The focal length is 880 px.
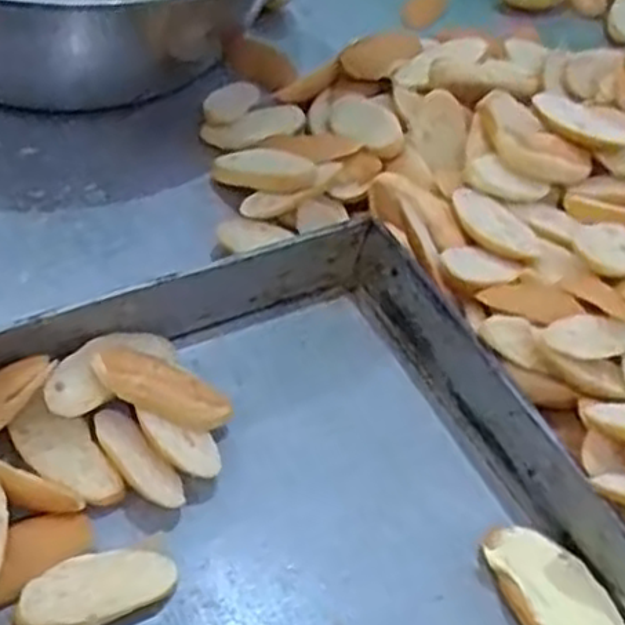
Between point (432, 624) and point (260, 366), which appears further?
point (260, 366)

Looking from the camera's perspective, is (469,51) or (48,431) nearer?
(48,431)

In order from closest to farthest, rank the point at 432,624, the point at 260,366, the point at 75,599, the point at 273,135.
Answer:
the point at 75,599, the point at 432,624, the point at 260,366, the point at 273,135

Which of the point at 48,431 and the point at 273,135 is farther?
the point at 273,135

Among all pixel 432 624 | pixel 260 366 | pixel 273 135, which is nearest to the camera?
pixel 432 624

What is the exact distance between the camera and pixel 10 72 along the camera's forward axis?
691 millimetres

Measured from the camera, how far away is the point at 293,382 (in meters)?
0.599

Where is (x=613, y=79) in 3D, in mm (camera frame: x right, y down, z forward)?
(246, -194, 787)

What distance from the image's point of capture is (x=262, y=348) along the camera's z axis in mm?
611

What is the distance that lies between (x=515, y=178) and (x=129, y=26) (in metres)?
0.321

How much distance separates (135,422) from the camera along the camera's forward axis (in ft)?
1.763

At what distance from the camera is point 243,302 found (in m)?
0.613

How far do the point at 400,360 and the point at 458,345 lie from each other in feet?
0.195

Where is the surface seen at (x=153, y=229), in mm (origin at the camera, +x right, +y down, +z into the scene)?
(-123, -63, 671)

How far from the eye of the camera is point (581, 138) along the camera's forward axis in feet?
2.430

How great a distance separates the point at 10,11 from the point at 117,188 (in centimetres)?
15.1

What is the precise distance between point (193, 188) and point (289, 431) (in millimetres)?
237

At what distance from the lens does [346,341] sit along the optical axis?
0.625m

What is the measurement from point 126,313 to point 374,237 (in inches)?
7.20

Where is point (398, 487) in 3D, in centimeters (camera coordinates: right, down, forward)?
(5.2, 11.2, 57.1)

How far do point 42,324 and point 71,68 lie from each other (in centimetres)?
26.7

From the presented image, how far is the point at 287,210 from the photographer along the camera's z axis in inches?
26.58

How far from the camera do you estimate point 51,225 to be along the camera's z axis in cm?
65.0
